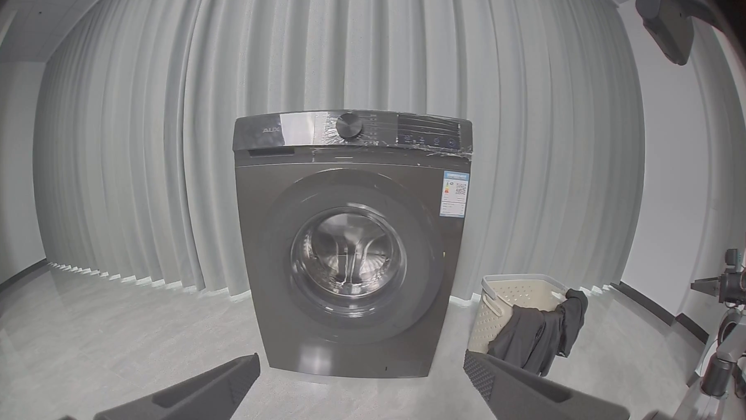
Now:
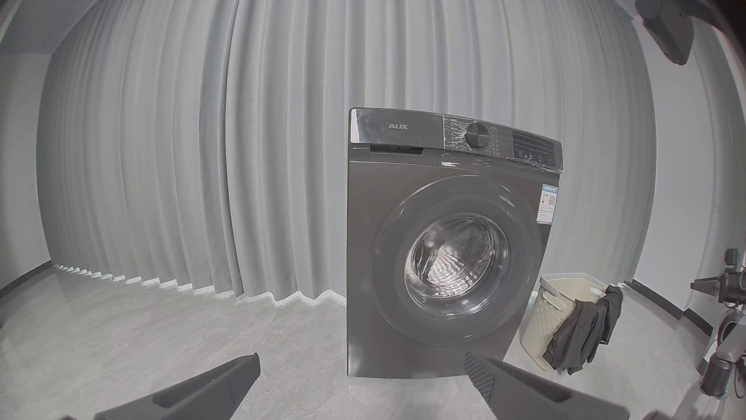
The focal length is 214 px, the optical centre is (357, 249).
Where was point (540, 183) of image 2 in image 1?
[441, 170]
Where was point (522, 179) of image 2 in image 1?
[413, 168]
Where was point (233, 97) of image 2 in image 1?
[189, 109]
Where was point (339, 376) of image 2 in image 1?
[264, 367]
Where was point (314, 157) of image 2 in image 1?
hidden
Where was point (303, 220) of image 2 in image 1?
hidden
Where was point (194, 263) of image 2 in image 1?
[164, 260]
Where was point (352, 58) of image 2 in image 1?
[290, 63]
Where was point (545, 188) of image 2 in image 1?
[449, 175]
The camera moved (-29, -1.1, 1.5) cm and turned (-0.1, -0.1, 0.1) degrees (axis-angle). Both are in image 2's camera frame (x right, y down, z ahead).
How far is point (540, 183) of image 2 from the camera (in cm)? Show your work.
Match in image 1: (441, 170)
Lens distortion: too large to triangulate
Estimated depth ≈ 44.3 cm
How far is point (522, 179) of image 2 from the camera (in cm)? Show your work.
Match in image 1: (413, 168)
Lens distortion: too large to triangulate
Estimated depth ≈ 44.4 cm
